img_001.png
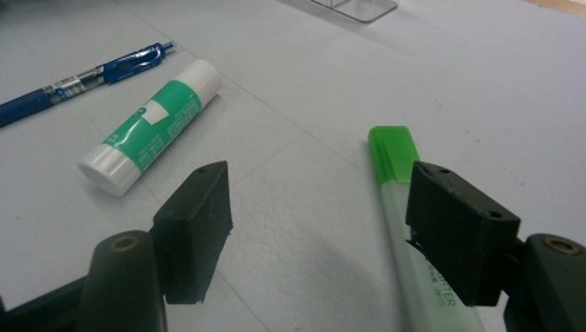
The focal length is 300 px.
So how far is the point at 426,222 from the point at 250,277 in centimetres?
Roughly 8.2 centimeters in a straight line.
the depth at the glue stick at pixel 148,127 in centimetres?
Maybe 16.0 centimeters.
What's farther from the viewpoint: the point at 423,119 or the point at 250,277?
The point at 423,119 is deeper.
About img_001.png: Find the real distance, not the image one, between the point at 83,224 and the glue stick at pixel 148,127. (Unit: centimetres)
approx 5.8 centimeters
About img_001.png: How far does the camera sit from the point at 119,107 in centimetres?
Maybe 20.5 centimeters.
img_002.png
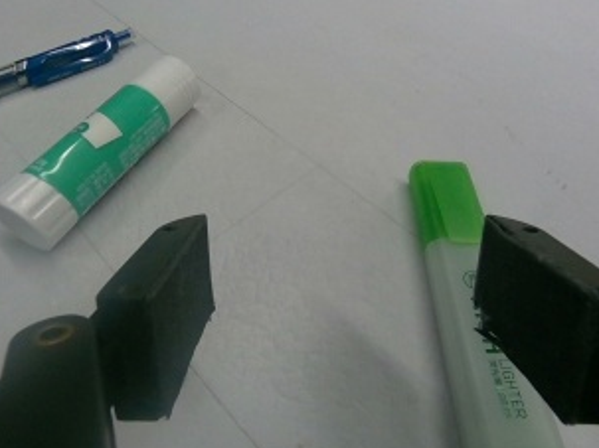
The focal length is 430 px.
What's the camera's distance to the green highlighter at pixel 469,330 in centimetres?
Around 12.9 centimeters.
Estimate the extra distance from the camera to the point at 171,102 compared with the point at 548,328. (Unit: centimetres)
The point at 171,102 sits 10.9 centimeters further back.
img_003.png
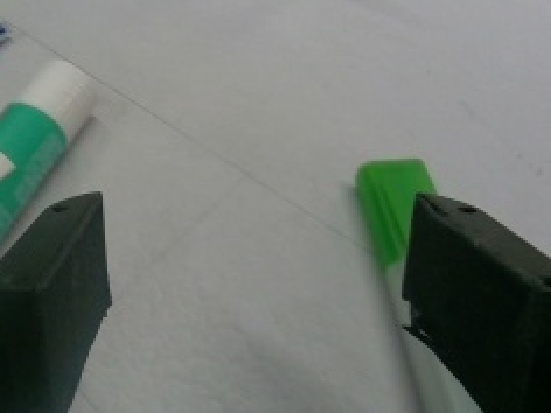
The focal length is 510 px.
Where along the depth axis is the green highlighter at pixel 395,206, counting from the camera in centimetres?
16.8 centimeters, roughly.
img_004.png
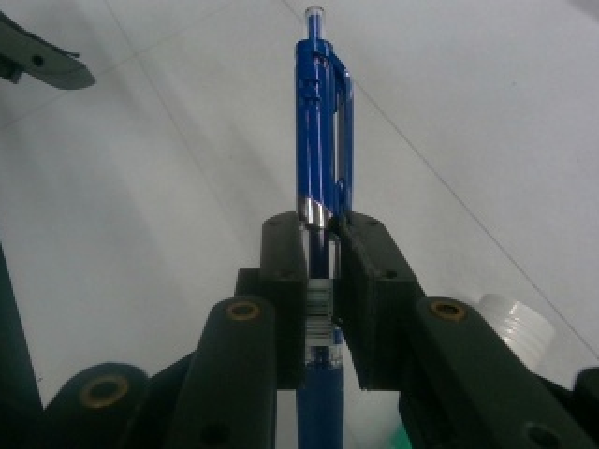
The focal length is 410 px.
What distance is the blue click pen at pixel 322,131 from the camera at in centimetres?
The depth is 8.9 centimeters.
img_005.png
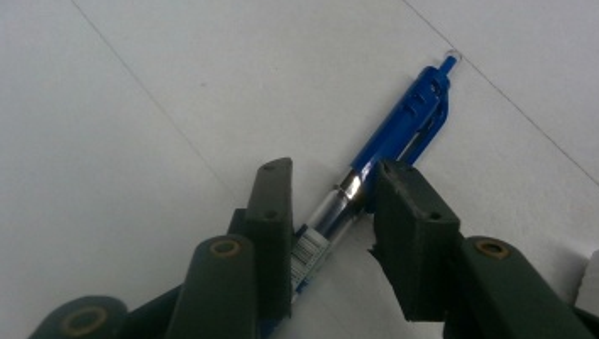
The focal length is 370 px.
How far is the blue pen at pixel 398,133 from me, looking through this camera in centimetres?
The camera is 11.4 centimeters from the blue pen at pixel 398,133.
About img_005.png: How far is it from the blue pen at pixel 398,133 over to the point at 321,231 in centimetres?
Just about 3.9 centimeters.
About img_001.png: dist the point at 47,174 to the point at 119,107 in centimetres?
Somewhere around 6.1 centimeters.
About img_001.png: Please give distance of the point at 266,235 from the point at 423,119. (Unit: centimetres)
About 13.0 centimeters, straight-line.
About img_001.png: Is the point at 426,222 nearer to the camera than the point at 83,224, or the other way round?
I'd say the point at 426,222.
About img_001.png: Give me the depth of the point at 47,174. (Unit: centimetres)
That's 16.9 centimeters.
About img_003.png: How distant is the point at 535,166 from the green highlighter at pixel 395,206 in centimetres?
Roughly 7.0 centimeters in a straight line.
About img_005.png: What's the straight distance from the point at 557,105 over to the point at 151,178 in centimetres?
Around 13.8 centimeters.
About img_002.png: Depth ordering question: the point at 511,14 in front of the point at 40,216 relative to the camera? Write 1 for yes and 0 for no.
0
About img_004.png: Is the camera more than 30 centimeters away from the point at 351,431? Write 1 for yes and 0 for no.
0
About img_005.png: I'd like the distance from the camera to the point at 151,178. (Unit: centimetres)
It's 11.6 centimeters away.
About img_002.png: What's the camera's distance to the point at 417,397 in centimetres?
Depth: 13.1 centimeters.
